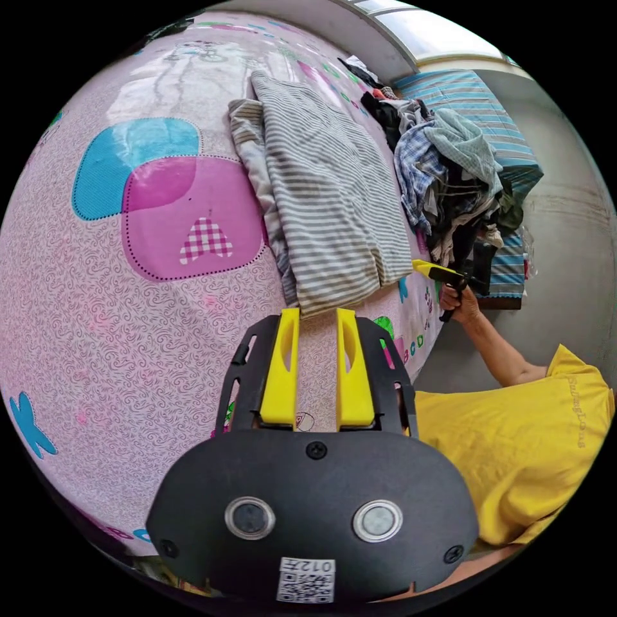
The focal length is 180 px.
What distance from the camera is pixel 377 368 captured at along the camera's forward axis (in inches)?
3.16

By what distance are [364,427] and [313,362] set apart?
0.591 ft

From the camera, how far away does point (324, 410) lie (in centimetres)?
25.8

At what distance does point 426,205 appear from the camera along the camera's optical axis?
1.662 ft

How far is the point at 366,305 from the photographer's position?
1.050 ft

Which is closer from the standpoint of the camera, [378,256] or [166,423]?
[166,423]

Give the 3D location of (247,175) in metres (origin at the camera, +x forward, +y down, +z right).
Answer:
(0.167, -0.160, -0.073)

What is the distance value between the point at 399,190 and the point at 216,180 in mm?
574

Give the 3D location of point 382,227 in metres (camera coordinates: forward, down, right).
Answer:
(0.308, -0.164, 0.138)

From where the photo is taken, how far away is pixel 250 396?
0.068 m

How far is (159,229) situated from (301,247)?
0.149 m

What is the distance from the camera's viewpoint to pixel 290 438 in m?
0.050

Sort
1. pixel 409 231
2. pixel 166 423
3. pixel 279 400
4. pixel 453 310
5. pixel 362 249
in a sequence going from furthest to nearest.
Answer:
pixel 409 231 → pixel 453 310 → pixel 362 249 → pixel 166 423 → pixel 279 400

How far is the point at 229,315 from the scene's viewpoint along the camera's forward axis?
16.9 centimetres

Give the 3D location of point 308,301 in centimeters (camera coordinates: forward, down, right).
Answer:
(20.3, -1.4, -0.2)

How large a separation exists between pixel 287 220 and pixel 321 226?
0.168 feet

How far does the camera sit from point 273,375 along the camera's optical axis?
0.255ft

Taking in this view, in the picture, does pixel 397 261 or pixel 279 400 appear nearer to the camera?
pixel 279 400

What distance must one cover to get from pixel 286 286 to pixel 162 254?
0.134 m

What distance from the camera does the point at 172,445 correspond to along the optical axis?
12.2 cm

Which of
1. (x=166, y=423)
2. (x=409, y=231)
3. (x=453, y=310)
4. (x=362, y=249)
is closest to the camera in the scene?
(x=166, y=423)

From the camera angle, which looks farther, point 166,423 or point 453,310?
point 453,310

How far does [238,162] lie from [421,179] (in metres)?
0.573
